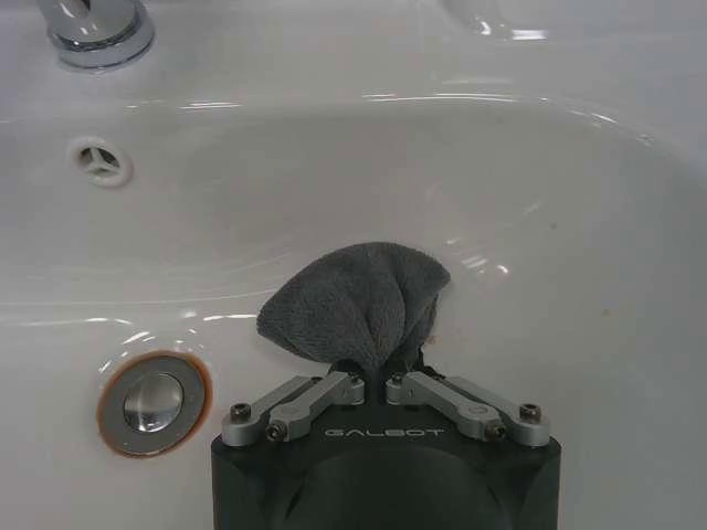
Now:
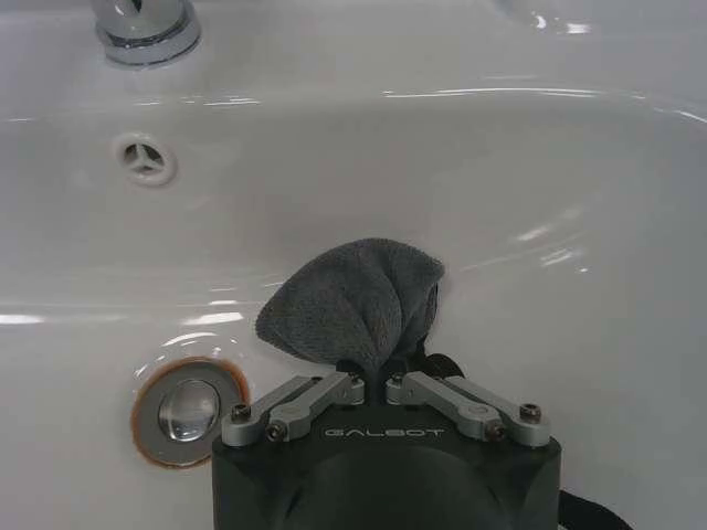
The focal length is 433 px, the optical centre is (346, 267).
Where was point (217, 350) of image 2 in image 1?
[178, 343]
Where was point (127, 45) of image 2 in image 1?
[80, 49]
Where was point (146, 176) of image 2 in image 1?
[102, 178]
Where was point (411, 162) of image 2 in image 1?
[360, 165]
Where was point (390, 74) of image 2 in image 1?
[339, 80]
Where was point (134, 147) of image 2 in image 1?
[89, 150]
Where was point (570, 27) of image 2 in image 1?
[516, 33]
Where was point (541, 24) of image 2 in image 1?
[486, 31]
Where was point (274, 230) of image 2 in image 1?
[232, 229]
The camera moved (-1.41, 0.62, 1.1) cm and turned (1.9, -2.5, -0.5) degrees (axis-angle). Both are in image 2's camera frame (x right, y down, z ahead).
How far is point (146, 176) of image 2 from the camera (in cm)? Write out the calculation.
In image 1: (102, 178)
Lens distortion: small
With the camera's turn undone = (102, 178) rotated by (-1.9, 2.5, 0.5) degrees = (128, 193)
Parallax in x = 128 − 146 = -18 px
Pixels from centre = 128 − 346 = -218 px
Depth = (focal length × move right − pixels from centre × move ahead) / parallax = (433 × (-1.41) − (-218) × 1.1) / (-18) = (-610.53 − (-239.8)) / (-18) = -370.73 / (-18) = 20.6 cm
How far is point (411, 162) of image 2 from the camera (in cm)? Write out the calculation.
In image 1: (360, 165)
Lens distortion: small
With the camera's turn undone = (360, 165) rotated by (-1.9, 2.5, 0.5) degrees = (380, 180)
Parallax in x = 380 − 411 = -31 px
Pixels from centre = 380 − 346 = 34 px
Depth = (focal length × move right − pixels from centre × move ahead) / parallax = (433 × (-1.41) − 34 × 1.1) / (-31) = (-610.53 − 37.4) / (-31) = -647.93 / (-31) = 20.9 cm
